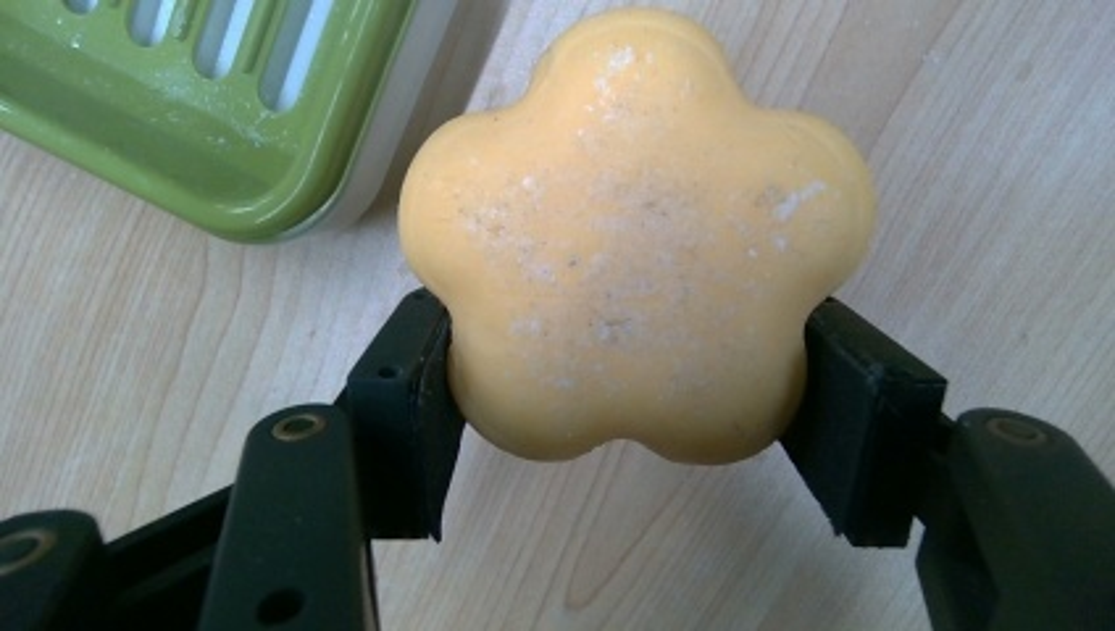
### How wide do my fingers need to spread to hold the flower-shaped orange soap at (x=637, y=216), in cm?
6.0 cm.

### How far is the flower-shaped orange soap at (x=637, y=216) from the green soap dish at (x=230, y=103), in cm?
9.7 cm.

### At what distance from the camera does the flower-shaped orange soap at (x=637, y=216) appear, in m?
0.070 m.

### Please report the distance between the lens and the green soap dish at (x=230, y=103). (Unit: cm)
11.8 cm.

